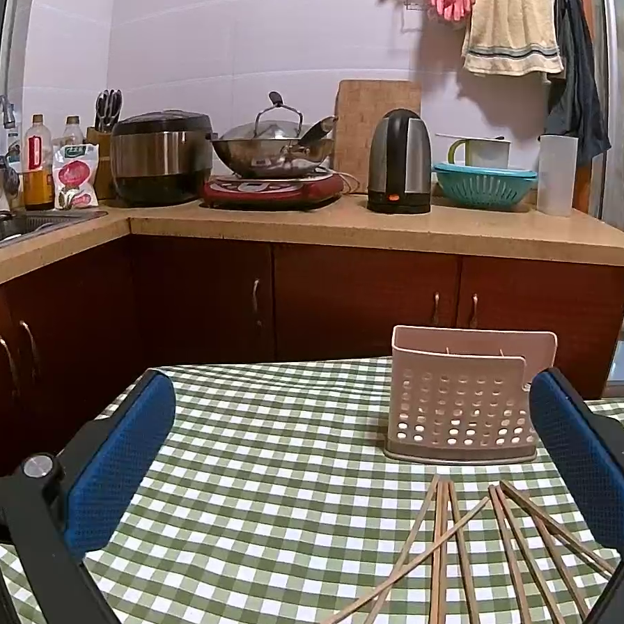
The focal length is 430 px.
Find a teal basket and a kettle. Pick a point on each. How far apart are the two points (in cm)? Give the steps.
Teal basket: pixel (471, 186), depth ≈ 102.5 cm
Kettle: pixel (402, 145), depth ≈ 88.4 cm
Difference across the image ≈ 19.9 cm
Depth difference = 102.5 - 88.4 = 14.1 cm
Distance = √(difference across the image² + depth difference²) = √(19.9² + 14.1²) = 24.4 cm
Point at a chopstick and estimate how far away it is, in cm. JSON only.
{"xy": [379, 604], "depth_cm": 25.7}
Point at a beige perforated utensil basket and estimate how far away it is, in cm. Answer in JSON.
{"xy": [459, 384], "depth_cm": 41.0}
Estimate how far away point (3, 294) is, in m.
0.527
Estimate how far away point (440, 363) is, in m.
0.407
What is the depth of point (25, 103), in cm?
101.3
